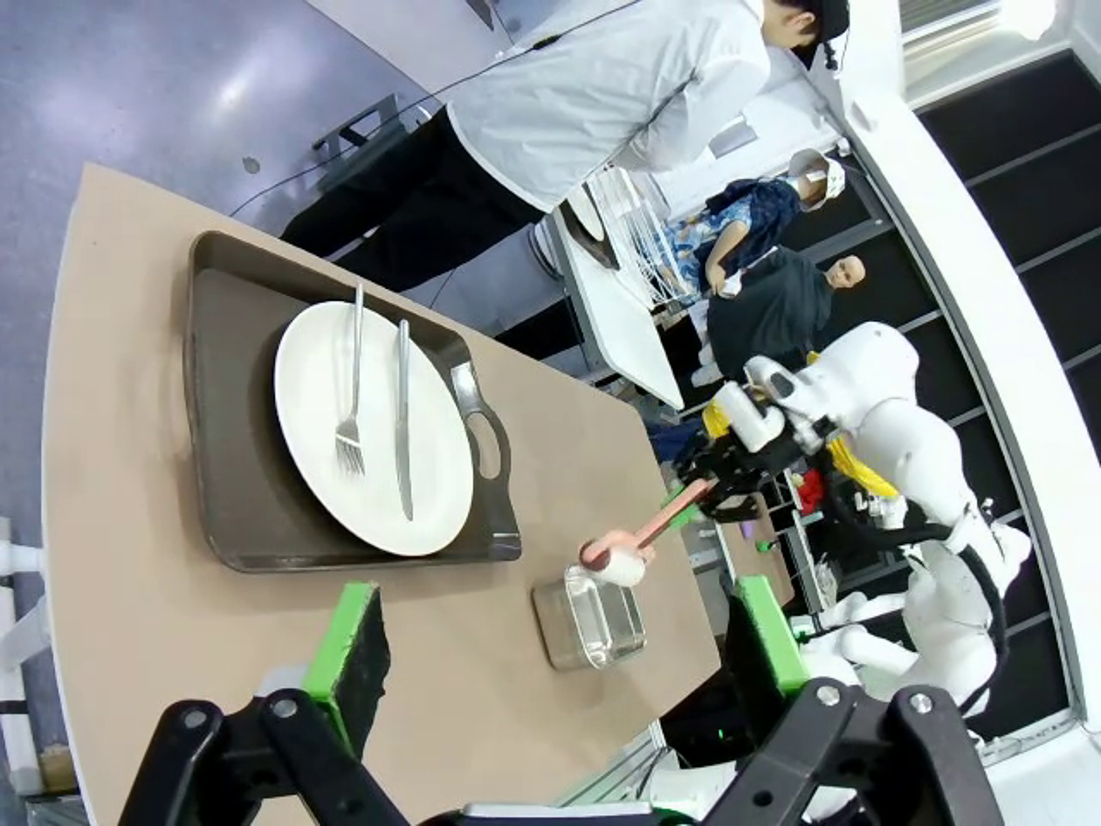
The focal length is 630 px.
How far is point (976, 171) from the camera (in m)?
3.184
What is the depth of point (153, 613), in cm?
32.5
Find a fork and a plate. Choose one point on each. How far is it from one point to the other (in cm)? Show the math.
Fork: pixel (350, 455), depth ~ 52.6 cm
Plate: pixel (315, 348), depth ~ 52.9 cm
Difference across the image ~ 10.0 cm
Depth difference = 52.9 - 52.6 = 0.3 cm
Straight-line distance = sqrt(difference across the image**2 + depth difference**2) = sqrt(10.0**2 + 0.3**2) = 10.0 cm
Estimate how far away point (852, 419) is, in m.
0.642
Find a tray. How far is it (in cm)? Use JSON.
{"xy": [265, 525], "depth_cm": 43.3}
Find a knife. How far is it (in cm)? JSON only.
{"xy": [403, 327], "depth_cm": 64.3}
